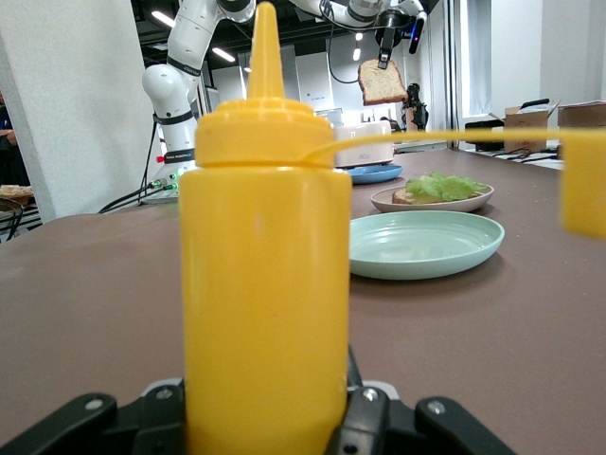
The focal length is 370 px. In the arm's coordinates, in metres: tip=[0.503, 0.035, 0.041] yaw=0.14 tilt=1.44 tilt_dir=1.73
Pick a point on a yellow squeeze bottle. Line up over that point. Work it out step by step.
Yellow squeeze bottle: at (263, 206)
Going straight down, the gripper lands at: (297, 448)
Offset right in the image ~ 0.012 m (as if seen from straight overhead; perspective puts the point's pixel left of the landing spot)
Offset up in the image ~ -0.057 m (as if seen from straight overhead; perspective puts the point's pixel above the landing spot)
Image right, in the arm's axes = (cos(yaw), sin(yaw)) = (cos(0.14), sin(0.14)) = (0.990, 0.140)
Image up, in the arm's axes = (-sin(yaw), cos(yaw)) = (-0.140, 0.990)
Move = offset right * image right + offset up * image up = 0.012 * (0.990, 0.140) + (-0.057) * (-0.140, 0.990) = (0.020, -0.055) m
Target = tip + move = (0.503, 0.035) + (0.020, -0.055) = (0.523, -0.020) m
Length of the move = sqrt(0.020**2 + (-0.055)**2) = 0.059 m
Already lined up (within 0.02 m)? 0.059 >= 0.02, so no
